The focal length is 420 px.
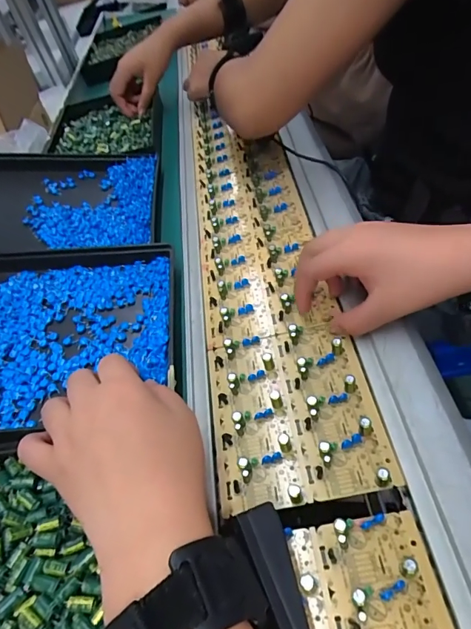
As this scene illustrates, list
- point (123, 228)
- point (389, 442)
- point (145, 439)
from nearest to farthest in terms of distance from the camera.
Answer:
point (145, 439), point (389, 442), point (123, 228)

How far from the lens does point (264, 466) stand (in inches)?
11.48

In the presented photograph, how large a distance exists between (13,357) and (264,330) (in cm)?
21.1

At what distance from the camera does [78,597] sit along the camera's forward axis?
232 millimetres

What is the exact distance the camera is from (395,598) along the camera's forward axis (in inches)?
9.05

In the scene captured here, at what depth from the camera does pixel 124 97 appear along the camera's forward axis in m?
0.661

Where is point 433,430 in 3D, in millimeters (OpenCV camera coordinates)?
(128, 75, 271)

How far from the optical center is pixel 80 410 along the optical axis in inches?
9.61

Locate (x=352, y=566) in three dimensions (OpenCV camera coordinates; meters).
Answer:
(0.068, 0.147, 0.244)

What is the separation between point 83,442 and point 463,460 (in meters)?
0.225

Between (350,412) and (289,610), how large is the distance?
137 mm

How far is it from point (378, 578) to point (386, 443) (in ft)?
0.264

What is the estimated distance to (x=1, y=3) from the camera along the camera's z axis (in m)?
1.148

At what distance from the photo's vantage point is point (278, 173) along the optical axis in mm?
525

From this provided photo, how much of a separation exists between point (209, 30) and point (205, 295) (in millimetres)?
494

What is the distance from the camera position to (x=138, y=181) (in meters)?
0.525

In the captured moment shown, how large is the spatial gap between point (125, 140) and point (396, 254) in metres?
0.474

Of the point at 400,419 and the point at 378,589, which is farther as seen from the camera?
the point at 400,419

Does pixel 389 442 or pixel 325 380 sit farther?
pixel 325 380

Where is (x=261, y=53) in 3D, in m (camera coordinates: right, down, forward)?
(0.024, -0.240, 0.384)

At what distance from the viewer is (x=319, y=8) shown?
358 millimetres

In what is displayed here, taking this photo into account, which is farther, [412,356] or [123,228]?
[123,228]

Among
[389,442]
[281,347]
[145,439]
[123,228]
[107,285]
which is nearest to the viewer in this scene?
[145,439]
